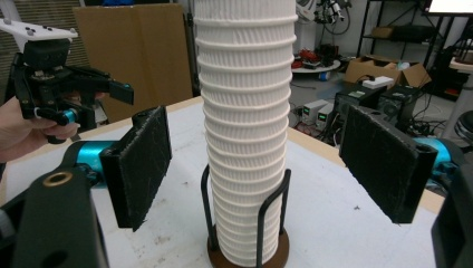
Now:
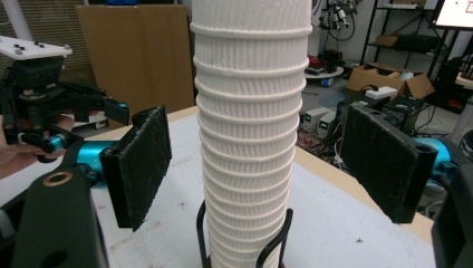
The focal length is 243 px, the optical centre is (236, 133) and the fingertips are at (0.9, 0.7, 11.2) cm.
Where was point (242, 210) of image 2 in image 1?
[243, 172]
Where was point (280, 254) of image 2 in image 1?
[281, 216]
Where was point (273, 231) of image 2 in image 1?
[273, 185]
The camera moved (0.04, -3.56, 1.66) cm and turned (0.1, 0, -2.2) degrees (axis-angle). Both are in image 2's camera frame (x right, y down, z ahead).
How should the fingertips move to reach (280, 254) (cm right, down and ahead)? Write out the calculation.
In image 1: (281, 216)
Lens distortion: small
With the camera's turn undone = (281, 216) rotated by (-0.1, 0, 2.2) degrees = (278, 218)
Parallax in y = 218 − 254 = -36 px
Pixels from centre = 218 − 133 = 85 px
Depth = (focal length × move down − pixels from centre × move ahead) / parallax = (243 × (-3.56) − 85 × 1.66) / (-36) = (-865.08 − 141.1) / (-36) = -1006.18 / (-36) = 27.9 cm
Right of the camera = (x − centre x) × depth / focal length = (280 − 236) × 27.9 / 243 = 5.1 cm
Down from the camera = (y − centre y) × depth / focal length = (254 − 133) × 27.9 / 243 = 13.9 cm
From the fingertips = (right, down, depth) − fingertips = (5.1, 13.9, 27.9) − (0.9, 0.7, 11.2) = (4.2, 13.2, 16.7) cm
Would the fingertips close on that exact spot? no
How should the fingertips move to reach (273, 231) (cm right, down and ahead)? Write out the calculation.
In image 1: (273, 185)
Lens distortion: small
With the camera's turn undone = (273, 185) rotated by (-0.1, 0, 2.2) degrees = (271, 187)
Parallax in y = 187 − 231 = -44 px
Pixels from centre = 187 − 133 = 54 px
Depth = (focal length × move down − pixels from centre × move ahead) / parallax = (243 × (-3.56) − 54 × 1.66) / (-44) = (-865.08 − 89.64) / (-44) = -954.72 / (-44) = 21.7 cm
Right of the camera = (x − centre x) × depth / focal length = (273 − 236) × 21.7 / 243 = 3.3 cm
Down from the camera = (y − centre y) × depth / focal length = (231 − 133) × 21.7 / 243 = 8.8 cm
From the fingertips = (right, down, depth) − fingertips = (3.3, 8.8, 21.7) − (0.9, 0.7, 11.2) = (2.4, 8.1, 10.5) cm
Would the fingertips close on that exact spot? no
